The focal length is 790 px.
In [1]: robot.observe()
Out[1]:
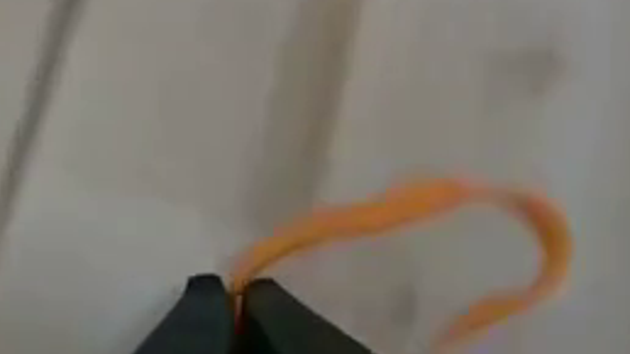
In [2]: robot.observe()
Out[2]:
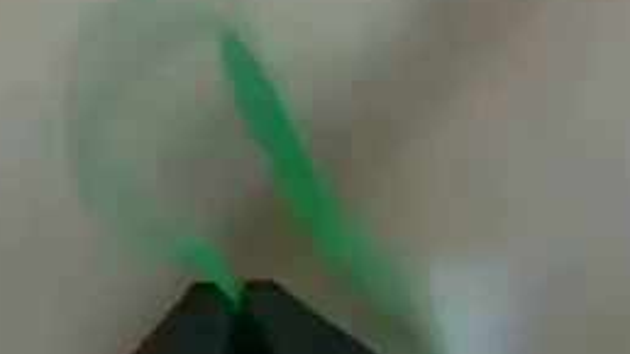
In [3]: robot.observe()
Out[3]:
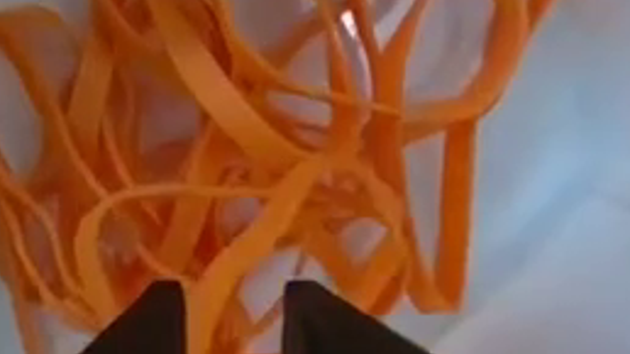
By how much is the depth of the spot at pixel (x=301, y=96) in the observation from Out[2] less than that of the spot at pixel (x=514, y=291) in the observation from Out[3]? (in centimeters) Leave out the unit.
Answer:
7.2
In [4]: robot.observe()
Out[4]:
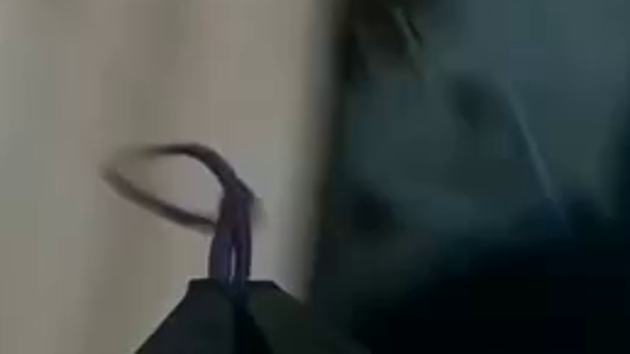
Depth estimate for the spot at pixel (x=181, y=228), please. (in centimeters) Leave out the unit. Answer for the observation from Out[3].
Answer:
14.5
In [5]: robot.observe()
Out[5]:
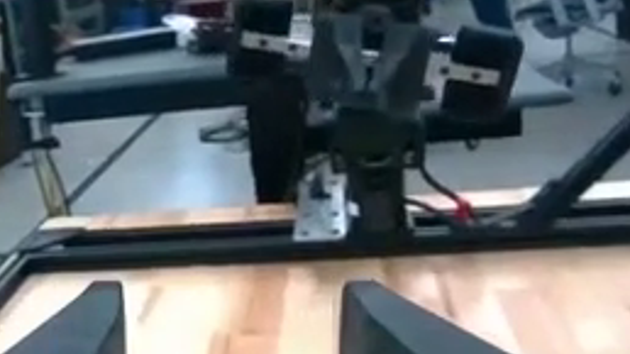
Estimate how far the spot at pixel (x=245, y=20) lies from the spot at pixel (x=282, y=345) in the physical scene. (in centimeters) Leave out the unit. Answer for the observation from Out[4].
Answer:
26.2
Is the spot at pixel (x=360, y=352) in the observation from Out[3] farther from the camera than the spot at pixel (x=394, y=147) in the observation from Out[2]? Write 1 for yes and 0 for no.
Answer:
0
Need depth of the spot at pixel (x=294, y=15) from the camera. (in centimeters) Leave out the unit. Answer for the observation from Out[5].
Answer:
59.9
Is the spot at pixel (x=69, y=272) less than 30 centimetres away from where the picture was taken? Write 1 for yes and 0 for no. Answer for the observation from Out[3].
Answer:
1
